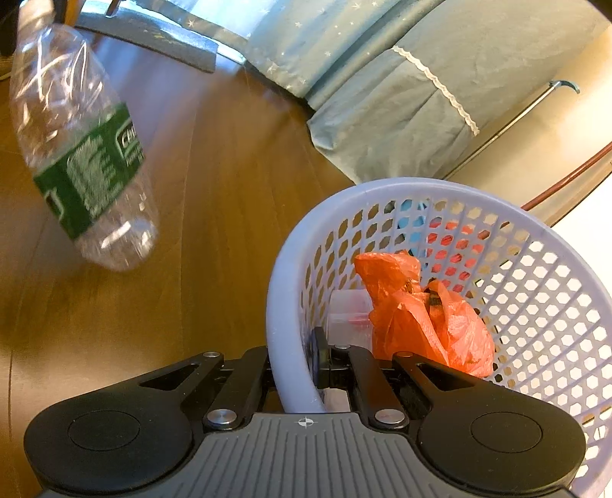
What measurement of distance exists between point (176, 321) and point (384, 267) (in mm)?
177

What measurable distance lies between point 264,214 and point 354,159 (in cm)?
45.5

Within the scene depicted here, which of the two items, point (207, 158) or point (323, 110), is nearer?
point (207, 158)

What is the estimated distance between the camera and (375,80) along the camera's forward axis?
25.23 inches

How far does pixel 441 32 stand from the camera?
20.30 inches

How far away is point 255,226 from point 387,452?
0.346m

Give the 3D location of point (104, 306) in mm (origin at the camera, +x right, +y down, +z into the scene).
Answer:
(-161, 30, 193)

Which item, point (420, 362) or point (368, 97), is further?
point (368, 97)

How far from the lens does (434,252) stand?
22.6 centimetres

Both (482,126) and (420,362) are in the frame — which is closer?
(420,362)

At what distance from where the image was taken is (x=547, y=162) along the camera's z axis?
2.043 feet

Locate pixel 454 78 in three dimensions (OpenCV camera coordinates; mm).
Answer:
(372, -480, 561)

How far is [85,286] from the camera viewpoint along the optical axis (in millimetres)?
188

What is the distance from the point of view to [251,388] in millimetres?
71

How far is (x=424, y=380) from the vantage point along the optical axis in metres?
0.072

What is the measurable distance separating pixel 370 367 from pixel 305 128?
0.739m

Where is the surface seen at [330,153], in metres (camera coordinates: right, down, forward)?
(0.061, -0.304, 0.736)

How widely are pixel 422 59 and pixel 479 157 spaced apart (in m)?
0.327

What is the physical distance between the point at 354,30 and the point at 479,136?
1.601 ft

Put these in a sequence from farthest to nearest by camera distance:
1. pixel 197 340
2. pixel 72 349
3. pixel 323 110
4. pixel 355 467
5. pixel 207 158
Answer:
pixel 323 110
pixel 207 158
pixel 197 340
pixel 72 349
pixel 355 467

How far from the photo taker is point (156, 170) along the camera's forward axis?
0.309m

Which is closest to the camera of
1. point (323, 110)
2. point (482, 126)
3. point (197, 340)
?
point (197, 340)

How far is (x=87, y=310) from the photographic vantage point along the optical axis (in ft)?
0.595
